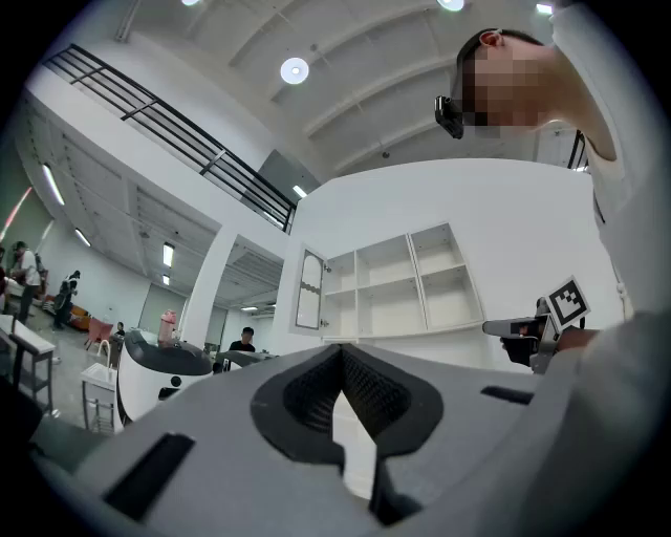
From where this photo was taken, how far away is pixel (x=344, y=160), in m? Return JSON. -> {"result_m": 4.590}
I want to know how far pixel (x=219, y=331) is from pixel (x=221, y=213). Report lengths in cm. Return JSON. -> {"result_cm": 617.3}
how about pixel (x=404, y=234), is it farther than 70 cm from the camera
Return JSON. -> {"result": true}
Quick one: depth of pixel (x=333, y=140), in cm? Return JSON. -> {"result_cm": 400.4}
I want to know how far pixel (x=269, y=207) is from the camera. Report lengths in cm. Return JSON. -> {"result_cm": 253.5}
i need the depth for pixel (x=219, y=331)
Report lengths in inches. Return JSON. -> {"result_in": 213.3}
